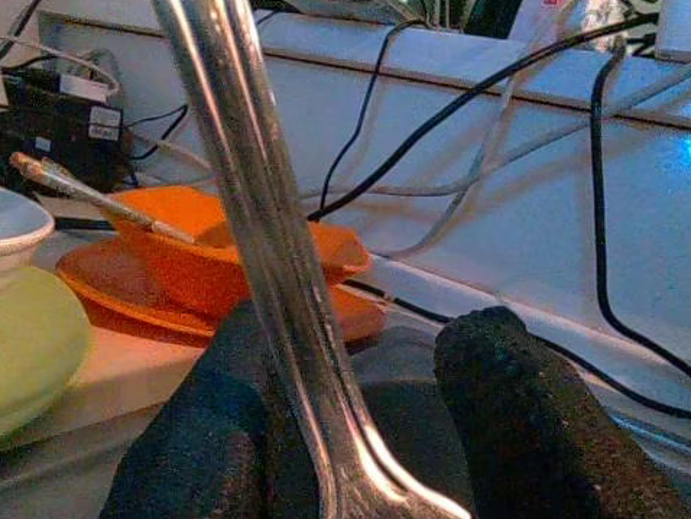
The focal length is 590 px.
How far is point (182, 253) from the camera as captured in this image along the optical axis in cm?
31.8

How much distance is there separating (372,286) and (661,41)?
281 millimetres

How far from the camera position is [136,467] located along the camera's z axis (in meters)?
0.062

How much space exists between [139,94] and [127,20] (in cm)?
8.4

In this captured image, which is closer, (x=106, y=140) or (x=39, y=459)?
(x=39, y=459)

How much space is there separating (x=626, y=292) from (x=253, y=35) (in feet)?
1.359

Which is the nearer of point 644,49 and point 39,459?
point 39,459

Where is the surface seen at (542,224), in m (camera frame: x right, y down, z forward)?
(0.152, -0.026, 0.454)

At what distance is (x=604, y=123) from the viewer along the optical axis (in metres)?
0.432

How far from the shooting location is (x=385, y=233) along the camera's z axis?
0.526m

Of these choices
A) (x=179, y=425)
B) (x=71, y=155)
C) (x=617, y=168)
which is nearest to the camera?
(x=179, y=425)

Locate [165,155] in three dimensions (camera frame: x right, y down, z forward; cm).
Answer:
(-20.4, -11.8, 65.8)

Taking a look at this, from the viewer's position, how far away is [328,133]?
21.33 inches

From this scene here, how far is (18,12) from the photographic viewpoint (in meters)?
0.745

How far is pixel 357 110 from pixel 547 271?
215 mm

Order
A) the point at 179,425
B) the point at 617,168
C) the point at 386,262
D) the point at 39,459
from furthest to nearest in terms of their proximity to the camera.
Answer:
the point at 386,262 > the point at 617,168 > the point at 39,459 > the point at 179,425

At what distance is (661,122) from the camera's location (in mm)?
415

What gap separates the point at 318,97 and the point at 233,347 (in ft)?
1.631

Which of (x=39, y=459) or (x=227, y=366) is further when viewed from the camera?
(x=39, y=459)

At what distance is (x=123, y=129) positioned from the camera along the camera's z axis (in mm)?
682

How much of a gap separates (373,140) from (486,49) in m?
0.118

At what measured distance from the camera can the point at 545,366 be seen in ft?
0.261

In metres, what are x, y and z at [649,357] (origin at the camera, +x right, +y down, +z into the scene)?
(0.217, 0.071, 0.417)
